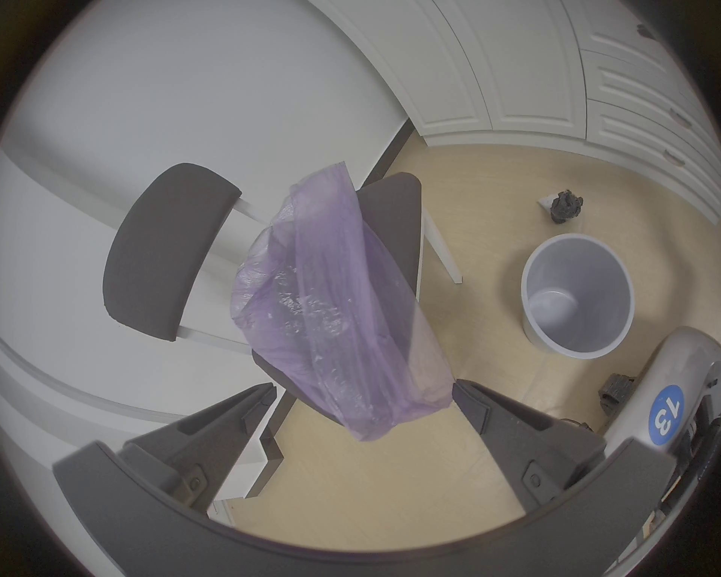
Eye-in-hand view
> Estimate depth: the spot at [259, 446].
76.6 centimetres
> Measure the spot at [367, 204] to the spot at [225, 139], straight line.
71.3 centimetres
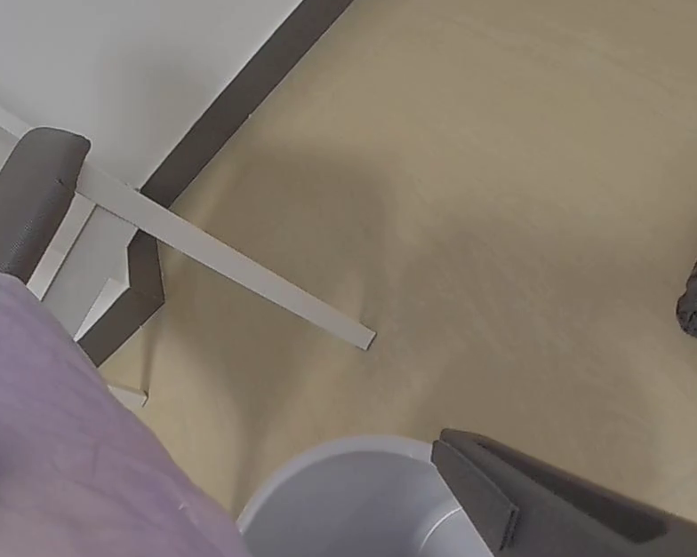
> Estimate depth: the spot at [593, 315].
46.2 centimetres
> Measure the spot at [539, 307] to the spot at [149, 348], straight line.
72.9 centimetres
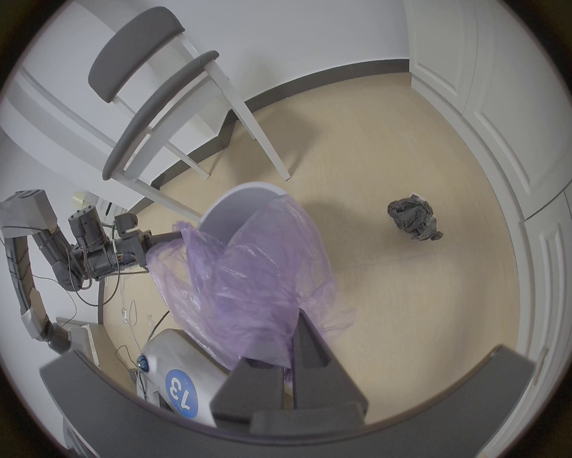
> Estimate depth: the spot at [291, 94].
75.9 centimetres
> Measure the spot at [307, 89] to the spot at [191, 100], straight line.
82.6 centimetres
